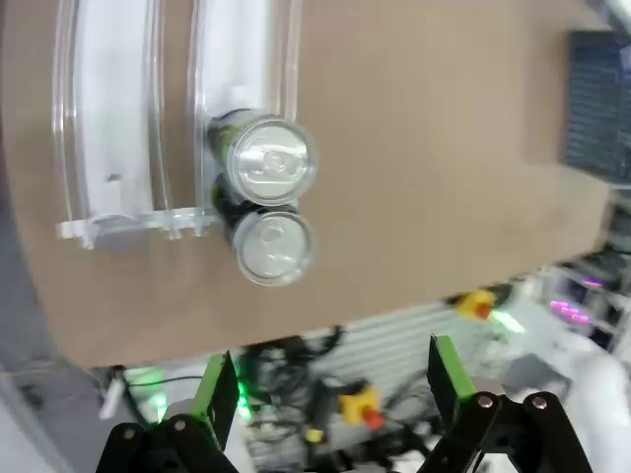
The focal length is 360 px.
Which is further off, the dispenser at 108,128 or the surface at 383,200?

surface at 383,200

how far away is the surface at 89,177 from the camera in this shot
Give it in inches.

11.4

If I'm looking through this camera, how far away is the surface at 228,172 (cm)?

20.8

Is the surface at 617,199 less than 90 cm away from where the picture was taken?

no

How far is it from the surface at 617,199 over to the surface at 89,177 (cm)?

288.2

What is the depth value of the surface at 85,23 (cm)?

23.1

